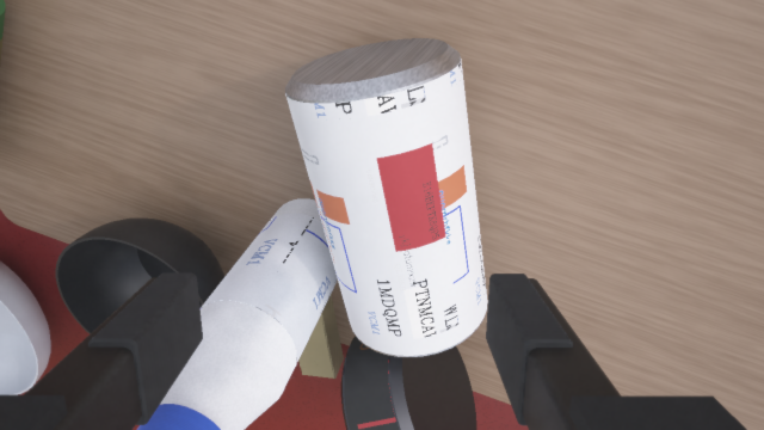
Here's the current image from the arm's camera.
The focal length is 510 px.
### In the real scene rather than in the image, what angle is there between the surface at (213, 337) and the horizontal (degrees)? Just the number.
70

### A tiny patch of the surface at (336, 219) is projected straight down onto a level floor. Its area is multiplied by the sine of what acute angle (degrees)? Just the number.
59

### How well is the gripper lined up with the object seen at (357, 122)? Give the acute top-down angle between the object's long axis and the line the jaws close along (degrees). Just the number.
79

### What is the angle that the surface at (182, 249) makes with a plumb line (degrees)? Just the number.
10

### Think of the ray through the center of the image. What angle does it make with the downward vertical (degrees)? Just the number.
34

